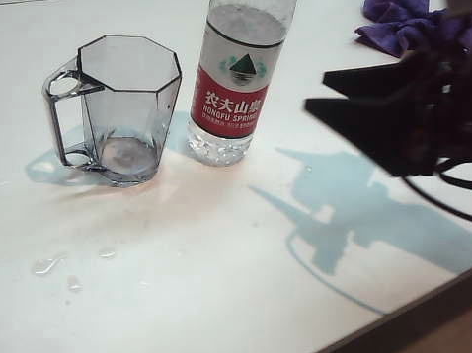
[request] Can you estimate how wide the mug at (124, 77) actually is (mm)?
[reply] 98 millimetres.
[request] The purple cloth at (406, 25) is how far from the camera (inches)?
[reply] 25.5 inches.
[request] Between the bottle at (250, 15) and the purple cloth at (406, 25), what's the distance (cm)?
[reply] 41.6 centimetres.
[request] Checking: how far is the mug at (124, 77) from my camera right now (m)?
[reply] 0.382 metres.
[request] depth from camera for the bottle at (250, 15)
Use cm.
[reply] 34.7 centimetres.
